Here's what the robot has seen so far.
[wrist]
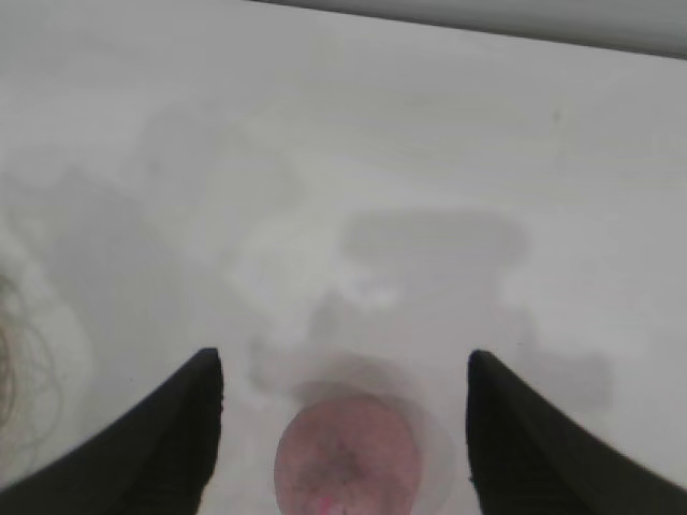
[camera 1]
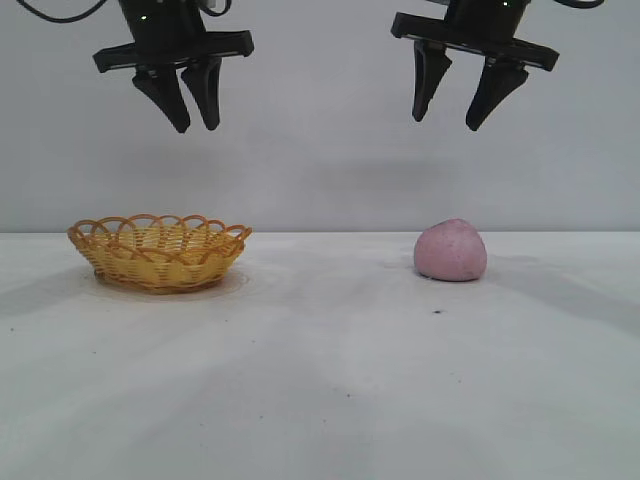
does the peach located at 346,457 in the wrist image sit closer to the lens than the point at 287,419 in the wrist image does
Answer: yes
